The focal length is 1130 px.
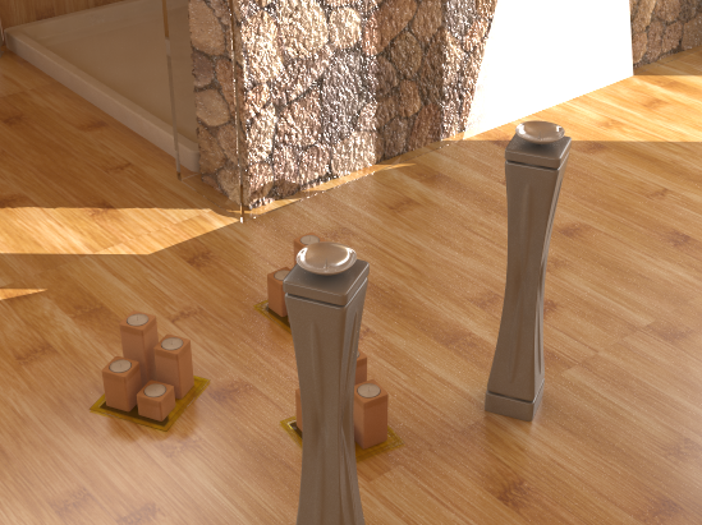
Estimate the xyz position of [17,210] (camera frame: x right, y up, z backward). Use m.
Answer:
(-0.69, 0.11, -2.35)

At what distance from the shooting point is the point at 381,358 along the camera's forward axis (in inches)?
75.5

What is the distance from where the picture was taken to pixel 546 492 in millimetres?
1642

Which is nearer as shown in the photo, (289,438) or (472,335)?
(289,438)

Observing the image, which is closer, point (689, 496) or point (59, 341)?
point (689, 496)

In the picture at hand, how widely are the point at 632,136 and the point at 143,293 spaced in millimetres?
1243

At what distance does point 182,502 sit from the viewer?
1.62 meters

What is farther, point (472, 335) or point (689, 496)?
point (472, 335)

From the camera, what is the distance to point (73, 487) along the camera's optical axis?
1.65 meters

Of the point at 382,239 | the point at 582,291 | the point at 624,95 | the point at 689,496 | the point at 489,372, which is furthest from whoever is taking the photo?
the point at 624,95

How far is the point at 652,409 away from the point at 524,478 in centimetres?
27

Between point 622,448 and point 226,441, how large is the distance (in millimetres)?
600

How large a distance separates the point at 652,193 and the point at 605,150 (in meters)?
0.22

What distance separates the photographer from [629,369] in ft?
6.21

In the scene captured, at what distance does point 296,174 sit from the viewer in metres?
2.35

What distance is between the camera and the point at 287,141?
230cm

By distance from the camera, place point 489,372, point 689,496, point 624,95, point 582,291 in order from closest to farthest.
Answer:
point 689,496 → point 489,372 → point 582,291 → point 624,95

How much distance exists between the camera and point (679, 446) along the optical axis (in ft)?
5.67

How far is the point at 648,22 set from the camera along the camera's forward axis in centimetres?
293

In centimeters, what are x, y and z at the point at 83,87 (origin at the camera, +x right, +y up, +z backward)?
(-67, 44, -283)

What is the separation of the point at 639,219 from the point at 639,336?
16.7 inches

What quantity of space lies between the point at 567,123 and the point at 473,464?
126cm

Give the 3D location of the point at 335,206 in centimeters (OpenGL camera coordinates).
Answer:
(-3, 12, -237)
